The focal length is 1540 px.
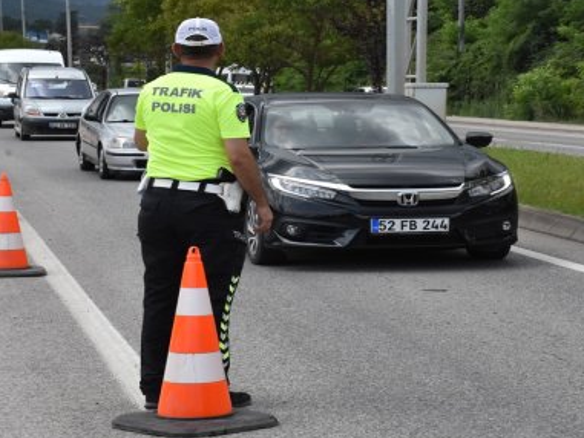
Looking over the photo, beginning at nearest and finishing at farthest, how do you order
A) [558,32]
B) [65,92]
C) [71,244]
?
[71,244]
[65,92]
[558,32]

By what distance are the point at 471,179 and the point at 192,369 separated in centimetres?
584

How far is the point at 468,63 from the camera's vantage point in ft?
211

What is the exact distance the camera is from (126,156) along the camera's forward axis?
22.3 metres

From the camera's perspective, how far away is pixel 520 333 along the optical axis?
8.83 meters

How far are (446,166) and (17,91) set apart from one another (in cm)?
2750

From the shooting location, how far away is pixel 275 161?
12.2 meters

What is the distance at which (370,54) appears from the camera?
39.0 m

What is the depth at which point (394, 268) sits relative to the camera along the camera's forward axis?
1189 cm

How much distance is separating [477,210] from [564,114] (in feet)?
138

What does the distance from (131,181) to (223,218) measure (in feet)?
52.2

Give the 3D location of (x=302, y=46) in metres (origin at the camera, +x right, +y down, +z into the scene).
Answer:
(0.30, -4.88, 43.65)

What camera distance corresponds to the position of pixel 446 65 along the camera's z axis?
6543cm

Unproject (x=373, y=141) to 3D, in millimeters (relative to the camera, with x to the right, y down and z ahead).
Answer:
(677, -645, 12828)

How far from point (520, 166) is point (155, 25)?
41611 mm

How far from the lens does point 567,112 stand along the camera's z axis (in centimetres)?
5290

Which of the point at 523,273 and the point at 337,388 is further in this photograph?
the point at 523,273

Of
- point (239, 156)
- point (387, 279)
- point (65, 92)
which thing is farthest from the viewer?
point (65, 92)

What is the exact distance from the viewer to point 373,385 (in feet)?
24.1

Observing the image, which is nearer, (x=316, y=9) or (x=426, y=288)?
(x=426, y=288)

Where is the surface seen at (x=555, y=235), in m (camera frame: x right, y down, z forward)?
(2.44, 0.15, 14.19)

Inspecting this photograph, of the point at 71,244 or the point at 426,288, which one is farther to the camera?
the point at 71,244

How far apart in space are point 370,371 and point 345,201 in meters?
3.97
